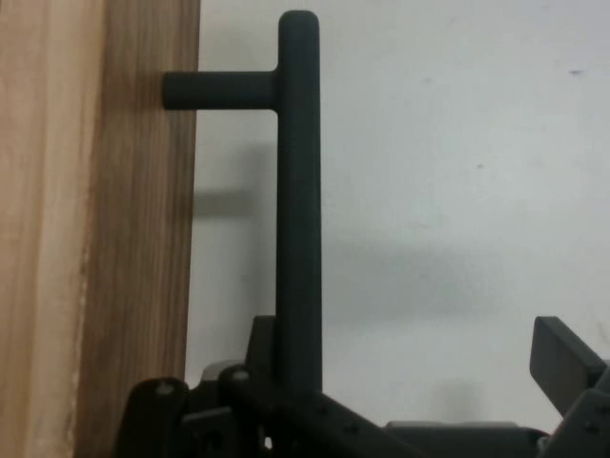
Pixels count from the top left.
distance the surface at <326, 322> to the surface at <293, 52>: 4.7 in
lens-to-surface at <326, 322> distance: 9.8 in
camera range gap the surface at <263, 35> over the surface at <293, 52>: 4.2 in
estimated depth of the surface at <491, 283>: 9.8 in
